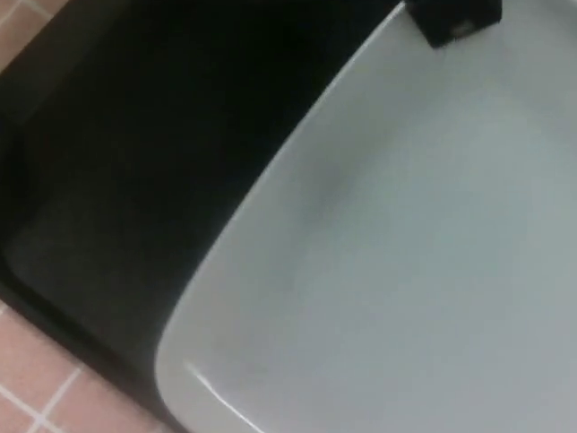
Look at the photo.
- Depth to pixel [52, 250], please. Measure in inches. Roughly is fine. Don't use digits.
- seventeen inches
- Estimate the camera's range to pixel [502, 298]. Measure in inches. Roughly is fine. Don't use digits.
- fifteen inches
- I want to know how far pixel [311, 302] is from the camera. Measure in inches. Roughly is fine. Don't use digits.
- fifteen inches
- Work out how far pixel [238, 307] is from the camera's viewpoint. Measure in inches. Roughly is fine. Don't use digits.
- fifteen inches
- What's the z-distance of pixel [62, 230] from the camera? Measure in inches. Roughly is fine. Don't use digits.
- seventeen inches
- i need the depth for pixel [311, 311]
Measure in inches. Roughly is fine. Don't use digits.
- fifteen inches
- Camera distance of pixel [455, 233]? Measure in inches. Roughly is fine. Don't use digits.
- fifteen inches
